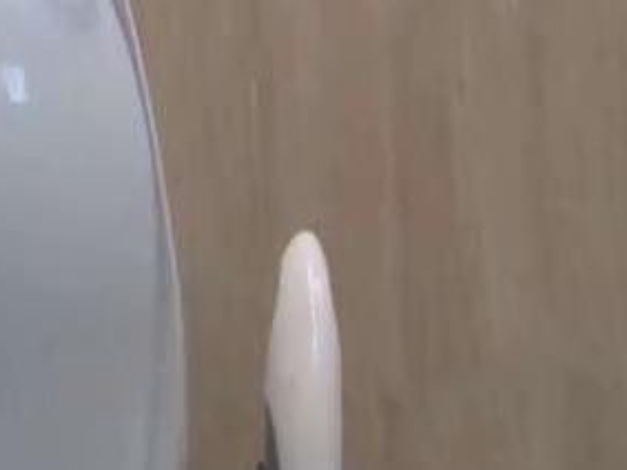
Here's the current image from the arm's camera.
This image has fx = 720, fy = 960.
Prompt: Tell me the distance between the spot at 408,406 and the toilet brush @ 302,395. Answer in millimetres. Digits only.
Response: 312

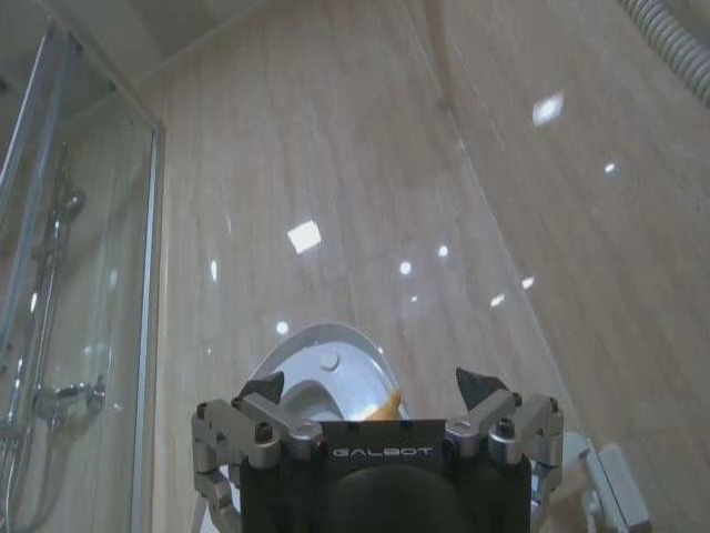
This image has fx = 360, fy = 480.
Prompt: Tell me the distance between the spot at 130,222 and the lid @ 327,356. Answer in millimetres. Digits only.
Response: 1000

